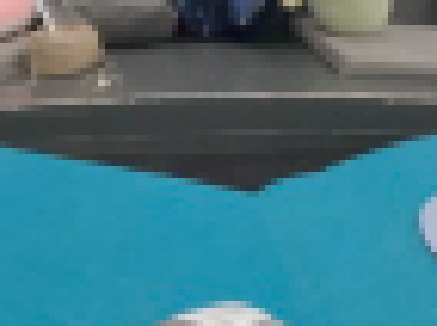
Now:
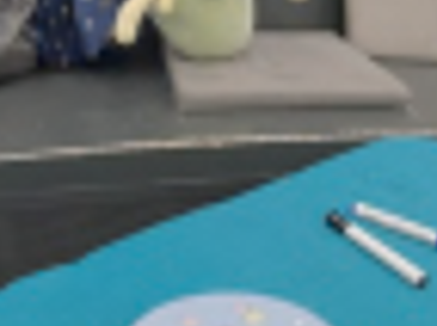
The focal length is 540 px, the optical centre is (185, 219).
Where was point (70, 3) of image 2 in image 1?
out of view
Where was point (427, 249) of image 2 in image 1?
out of view
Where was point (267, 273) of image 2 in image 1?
out of view
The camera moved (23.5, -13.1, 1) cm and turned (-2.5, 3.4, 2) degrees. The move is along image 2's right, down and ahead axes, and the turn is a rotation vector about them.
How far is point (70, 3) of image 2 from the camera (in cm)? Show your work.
Match in image 1: out of view, so can't triangulate
Estimated depth ≈ 108.8 cm
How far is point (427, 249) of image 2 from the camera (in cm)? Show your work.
Match in image 1: out of view, so can't triangulate
Estimated depth ≈ 57.3 cm
